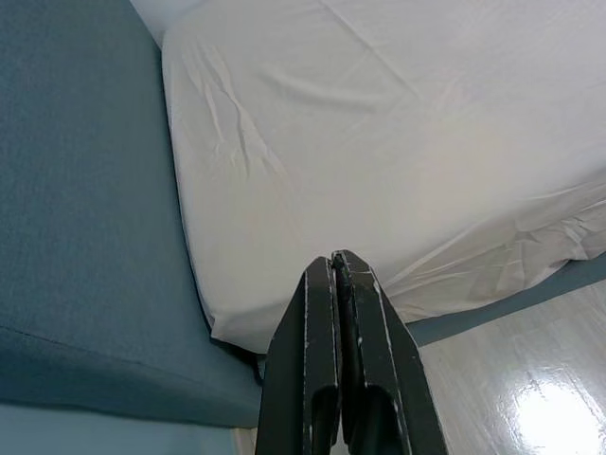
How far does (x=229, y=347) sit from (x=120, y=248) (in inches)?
10.54

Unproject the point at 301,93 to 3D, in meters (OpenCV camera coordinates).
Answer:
(-0.009, -0.242, 0.687)

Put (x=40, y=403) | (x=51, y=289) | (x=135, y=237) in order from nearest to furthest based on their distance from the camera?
(x=51, y=289)
(x=40, y=403)
(x=135, y=237)

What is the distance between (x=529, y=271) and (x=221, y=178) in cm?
49.5

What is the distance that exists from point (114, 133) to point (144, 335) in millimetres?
280

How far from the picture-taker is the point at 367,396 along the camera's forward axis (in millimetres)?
64

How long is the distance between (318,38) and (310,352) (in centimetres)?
79.7

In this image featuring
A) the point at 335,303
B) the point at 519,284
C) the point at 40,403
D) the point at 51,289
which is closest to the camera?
the point at 335,303

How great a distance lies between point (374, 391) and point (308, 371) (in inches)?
0.46

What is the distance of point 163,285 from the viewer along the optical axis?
48.0 centimetres

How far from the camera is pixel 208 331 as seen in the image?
55.9 cm

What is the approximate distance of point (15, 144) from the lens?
325mm

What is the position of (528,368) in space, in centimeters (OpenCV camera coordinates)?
(43.1, 27.2, 73.5)

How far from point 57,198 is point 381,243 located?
354 mm

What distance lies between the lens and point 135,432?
47.0 centimetres

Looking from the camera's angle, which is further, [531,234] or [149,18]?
[149,18]

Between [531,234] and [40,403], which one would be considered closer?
[40,403]

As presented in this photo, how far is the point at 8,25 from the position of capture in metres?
0.386

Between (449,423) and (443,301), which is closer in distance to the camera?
(443,301)

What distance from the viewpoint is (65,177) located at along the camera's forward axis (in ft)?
1.220

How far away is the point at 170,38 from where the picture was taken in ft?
3.130

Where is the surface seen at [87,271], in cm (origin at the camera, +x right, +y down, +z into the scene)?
(-20.1, 4.0, 34.9)

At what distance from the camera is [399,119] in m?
0.575
